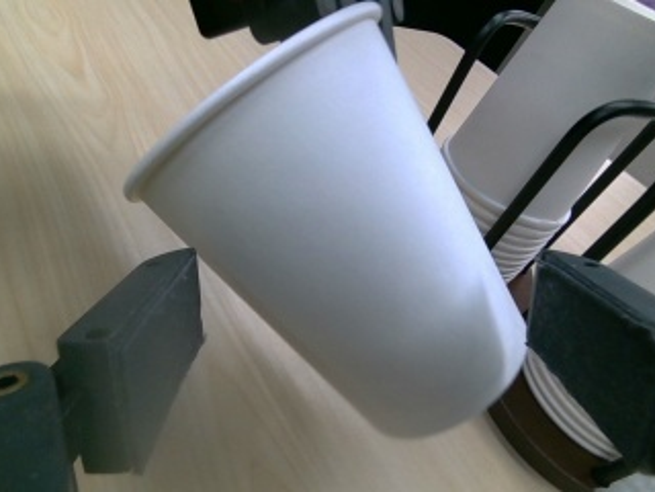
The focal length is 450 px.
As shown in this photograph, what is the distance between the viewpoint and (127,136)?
25.4 centimetres

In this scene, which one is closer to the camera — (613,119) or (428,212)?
(428,212)

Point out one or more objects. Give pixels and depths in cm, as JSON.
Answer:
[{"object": "single white paper cup", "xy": [334, 224], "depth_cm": 9.0}]

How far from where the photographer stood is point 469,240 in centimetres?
10.8

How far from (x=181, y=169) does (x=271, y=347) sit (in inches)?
4.60

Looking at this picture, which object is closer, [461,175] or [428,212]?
[428,212]

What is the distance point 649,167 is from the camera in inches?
53.77

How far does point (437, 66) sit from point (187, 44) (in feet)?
1.00

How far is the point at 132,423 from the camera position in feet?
0.22

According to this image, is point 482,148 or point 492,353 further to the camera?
point 482,148

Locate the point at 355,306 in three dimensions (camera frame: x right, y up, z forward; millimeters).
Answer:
(6, -13, 96)

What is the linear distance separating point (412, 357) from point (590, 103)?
141 millimetres

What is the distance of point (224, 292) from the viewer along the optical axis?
0.658 feet

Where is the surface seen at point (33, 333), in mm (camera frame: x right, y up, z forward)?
(-106, -31, 159)

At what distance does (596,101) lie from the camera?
176mm

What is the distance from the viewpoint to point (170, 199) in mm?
93

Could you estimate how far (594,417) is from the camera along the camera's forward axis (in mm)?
80

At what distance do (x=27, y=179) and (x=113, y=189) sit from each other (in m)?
0.04
